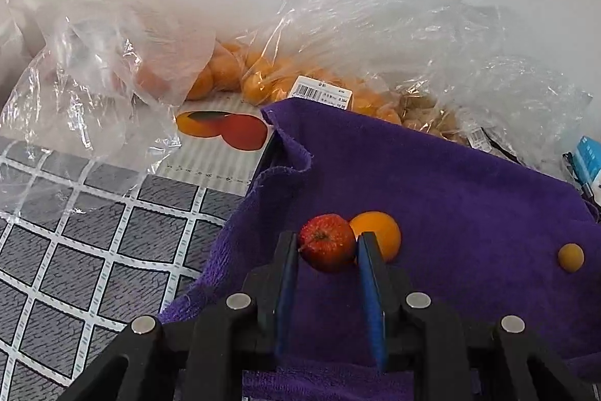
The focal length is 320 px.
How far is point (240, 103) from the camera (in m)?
0.31
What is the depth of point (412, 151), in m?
0.27
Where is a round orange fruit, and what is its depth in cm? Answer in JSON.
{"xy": [375, 220], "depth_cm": 17.7}
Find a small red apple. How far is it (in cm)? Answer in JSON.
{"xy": [327, 243], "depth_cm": 11.1}
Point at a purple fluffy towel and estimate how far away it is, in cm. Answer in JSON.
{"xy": [486, 224], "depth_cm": 24.2}
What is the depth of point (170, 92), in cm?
19.8
